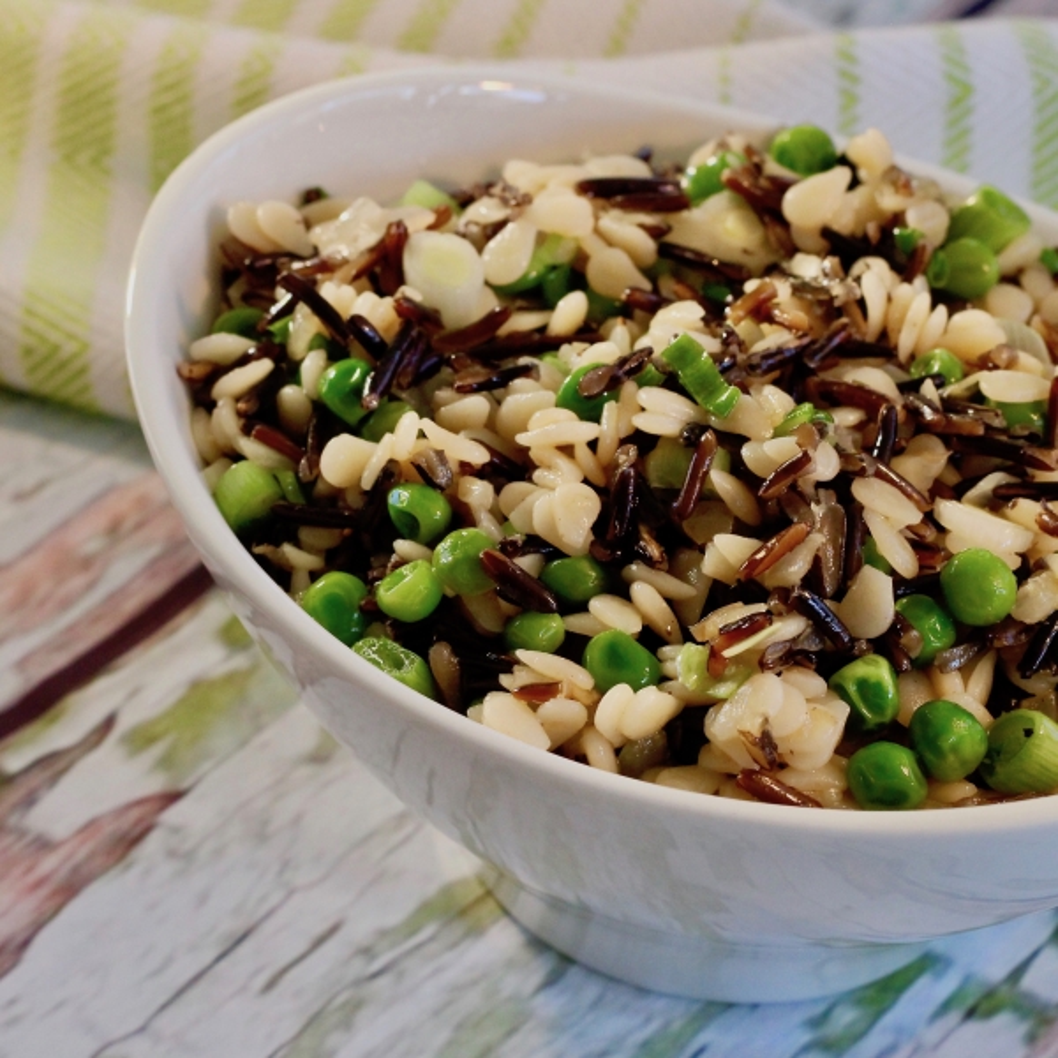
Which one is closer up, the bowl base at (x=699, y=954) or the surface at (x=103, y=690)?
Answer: That would be the bowl base at (x=699, y=954).
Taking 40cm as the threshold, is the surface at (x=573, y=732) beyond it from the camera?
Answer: No.
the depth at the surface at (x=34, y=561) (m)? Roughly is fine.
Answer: Close to 0.31m.
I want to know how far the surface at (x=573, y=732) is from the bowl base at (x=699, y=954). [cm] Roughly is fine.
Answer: Best guess: 4cm.
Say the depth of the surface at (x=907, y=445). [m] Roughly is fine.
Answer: Maybe 0.24m.
